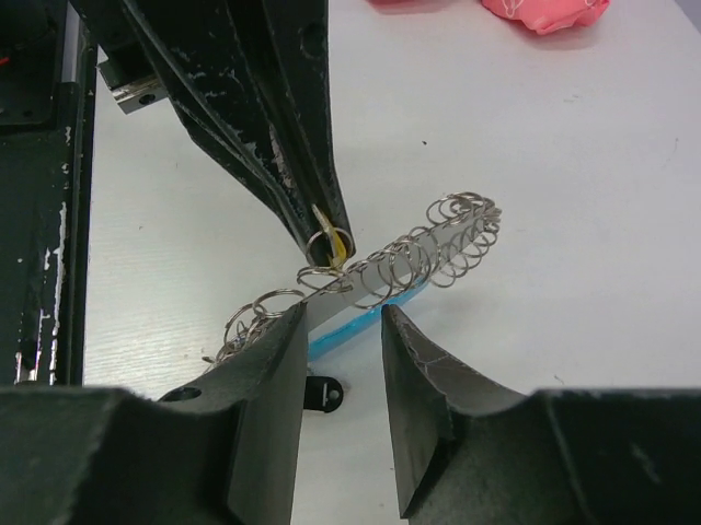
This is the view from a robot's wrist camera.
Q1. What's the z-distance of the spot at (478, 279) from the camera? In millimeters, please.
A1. The spot at (478, 279) sits about 325 millimeters away.

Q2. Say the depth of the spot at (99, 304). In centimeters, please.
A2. Estimated at 26.9 centimeters.

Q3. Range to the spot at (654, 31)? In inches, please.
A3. The camera is 20.6 inches from the spot at (654, 31).

